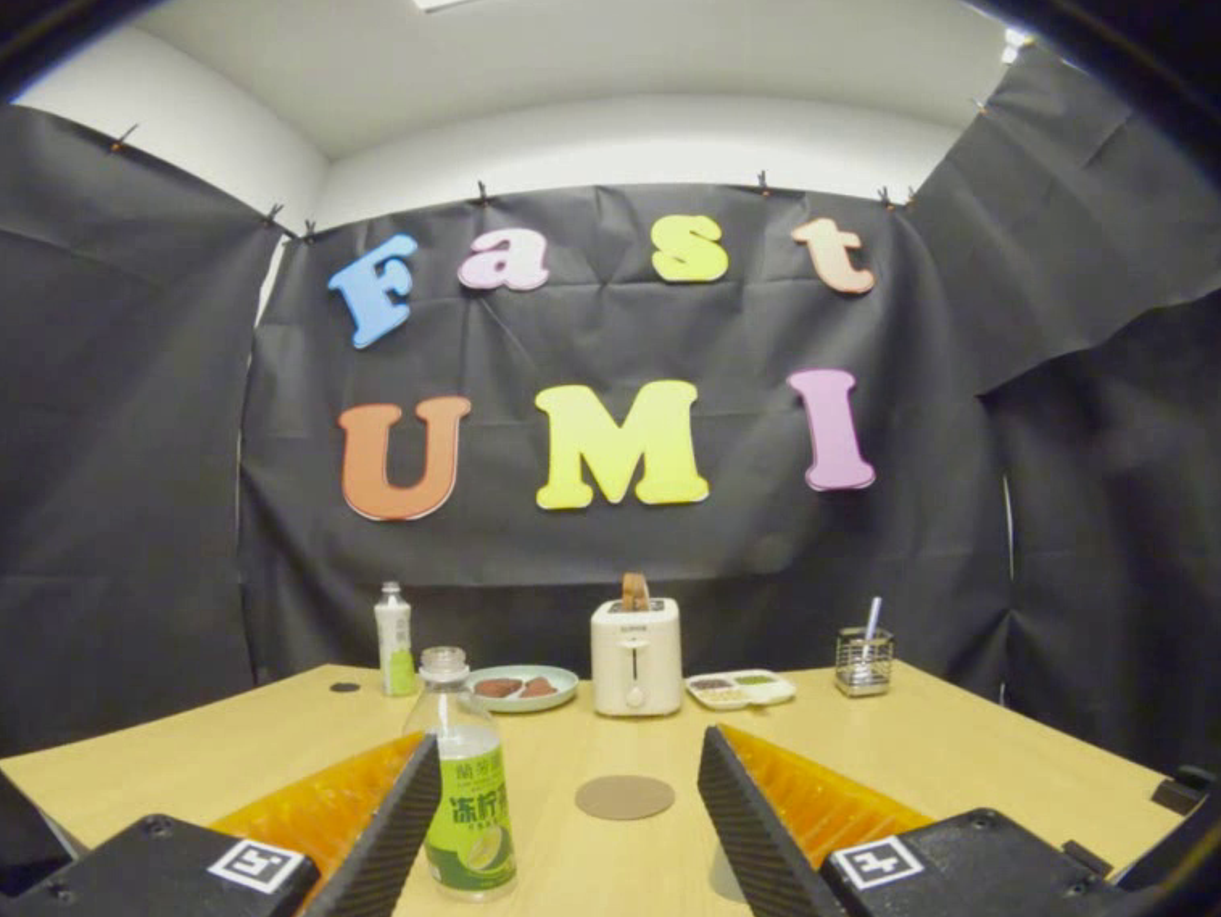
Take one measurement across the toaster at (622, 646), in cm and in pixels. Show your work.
Real span ≈ 12.8 cm
Endpoints: (590, 648), (682, 644)
Span in pixels = √((682 - 590)² + (648 - 644)²) = 92 px
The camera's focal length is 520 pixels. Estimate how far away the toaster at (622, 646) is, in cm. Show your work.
Depth = focal length × real span / span in pixels = 520 × 12.8 / 92 = 72.3 cm
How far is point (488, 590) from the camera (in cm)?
103.7
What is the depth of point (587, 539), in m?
1.037
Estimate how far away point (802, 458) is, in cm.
100.1
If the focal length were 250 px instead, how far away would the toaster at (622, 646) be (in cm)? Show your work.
Depth = focal length × real span / span in pixels = 250 × 12.8 / 92 = 34.8 cm
